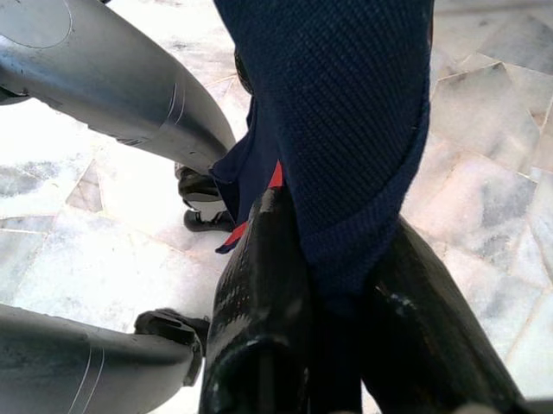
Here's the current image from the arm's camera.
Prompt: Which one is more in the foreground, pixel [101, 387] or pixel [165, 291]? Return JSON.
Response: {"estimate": "pixel [101, 387]"}

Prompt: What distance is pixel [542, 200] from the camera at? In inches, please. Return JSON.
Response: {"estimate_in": 32.8}

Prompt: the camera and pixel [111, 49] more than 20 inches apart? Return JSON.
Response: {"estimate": false}

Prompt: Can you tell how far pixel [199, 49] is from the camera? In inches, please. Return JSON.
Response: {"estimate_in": 37.6}

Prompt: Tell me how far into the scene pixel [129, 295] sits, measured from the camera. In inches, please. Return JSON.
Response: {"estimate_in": 29.4}

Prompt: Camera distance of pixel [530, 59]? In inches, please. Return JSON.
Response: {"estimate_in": 37.2}

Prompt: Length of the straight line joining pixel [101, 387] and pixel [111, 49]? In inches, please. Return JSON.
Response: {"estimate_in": 9.4}

